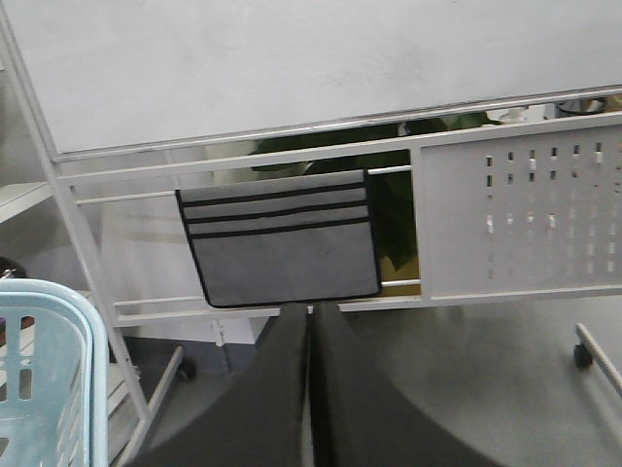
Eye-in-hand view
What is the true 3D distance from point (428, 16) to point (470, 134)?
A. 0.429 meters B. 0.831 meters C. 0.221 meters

C. 0.221 meters

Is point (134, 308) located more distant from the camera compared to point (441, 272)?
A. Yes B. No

A. Yes

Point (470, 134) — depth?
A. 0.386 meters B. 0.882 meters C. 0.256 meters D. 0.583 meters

B. 0.882 meters

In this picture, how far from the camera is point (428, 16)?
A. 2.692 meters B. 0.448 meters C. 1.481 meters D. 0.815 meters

D. 0.815 meters

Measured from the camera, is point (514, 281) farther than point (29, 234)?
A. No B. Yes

A. No

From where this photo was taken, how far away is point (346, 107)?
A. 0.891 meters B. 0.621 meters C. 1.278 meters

A. 0.891 meters

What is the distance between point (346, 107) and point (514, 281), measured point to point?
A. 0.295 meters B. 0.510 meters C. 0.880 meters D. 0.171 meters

B. 0.510 meters

